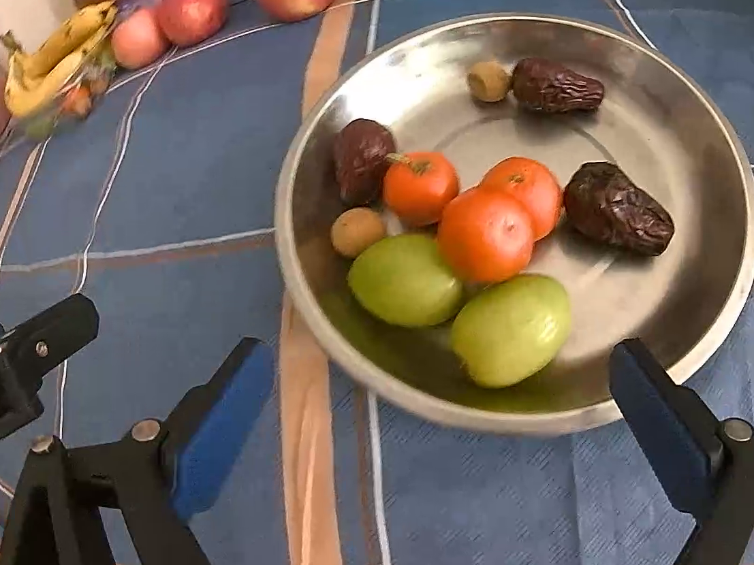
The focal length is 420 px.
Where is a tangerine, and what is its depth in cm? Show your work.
Location: (487, 231)
Endpoints: (439, 225), (532, 247)
Apparent size = sqrt((532 - 439)^2 + (247 - 225)^2) = 96 px
True size ≈ 3.5 cm
Depth = focal length * true size / apparent size = 420 * 3.5 / 96 = 15.3 cm
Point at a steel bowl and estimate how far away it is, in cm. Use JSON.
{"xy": [657, 124], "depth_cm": 20.9}
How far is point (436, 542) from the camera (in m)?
0.134
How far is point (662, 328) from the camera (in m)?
0.158
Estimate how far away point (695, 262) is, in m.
0.170
